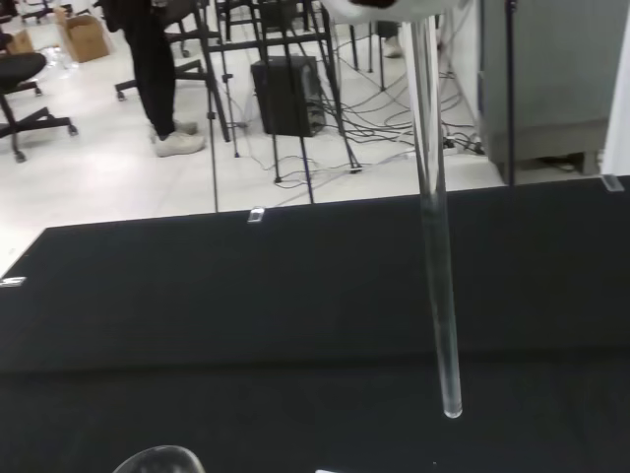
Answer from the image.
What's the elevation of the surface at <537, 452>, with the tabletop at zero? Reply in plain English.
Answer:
Its height is 0 millimetres.
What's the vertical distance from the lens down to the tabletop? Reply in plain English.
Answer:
The camera is at 420 millimetres.
